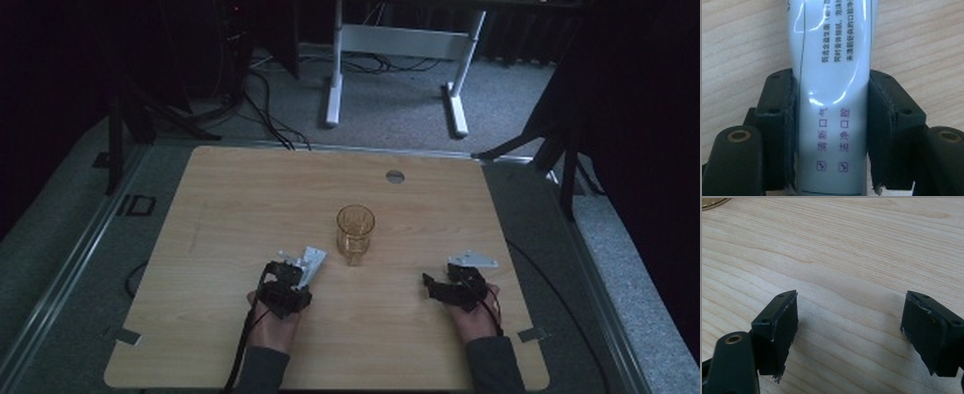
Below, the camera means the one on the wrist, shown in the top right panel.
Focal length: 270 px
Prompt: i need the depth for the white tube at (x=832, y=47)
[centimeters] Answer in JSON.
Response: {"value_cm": 8.9}

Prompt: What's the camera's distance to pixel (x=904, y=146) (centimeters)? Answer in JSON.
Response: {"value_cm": 7.8}

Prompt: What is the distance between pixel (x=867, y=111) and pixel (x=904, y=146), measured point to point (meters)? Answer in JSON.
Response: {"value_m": 0.020}

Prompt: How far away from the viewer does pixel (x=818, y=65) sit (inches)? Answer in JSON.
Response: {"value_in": 3.5}

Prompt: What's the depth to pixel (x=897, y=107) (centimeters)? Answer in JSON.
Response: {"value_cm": 7.7}

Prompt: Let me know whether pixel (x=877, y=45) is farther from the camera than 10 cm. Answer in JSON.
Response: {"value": true}

